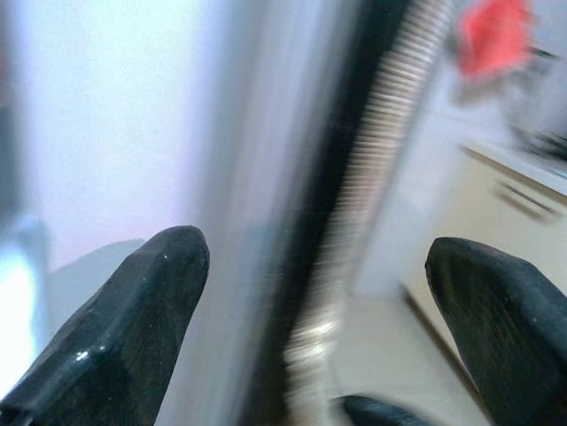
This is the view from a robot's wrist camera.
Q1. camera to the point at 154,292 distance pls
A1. Its depth is about 6.9 centimetres.

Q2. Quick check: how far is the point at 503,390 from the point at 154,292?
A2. I get 6.9 centimetres.

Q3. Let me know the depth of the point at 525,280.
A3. About 6.9 centimetres.

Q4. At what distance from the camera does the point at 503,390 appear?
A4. Roughly 6.9 centimetres.

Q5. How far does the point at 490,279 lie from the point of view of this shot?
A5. Depth: 7.3 centimetres.

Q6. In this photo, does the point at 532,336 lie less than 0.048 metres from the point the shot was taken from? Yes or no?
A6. no

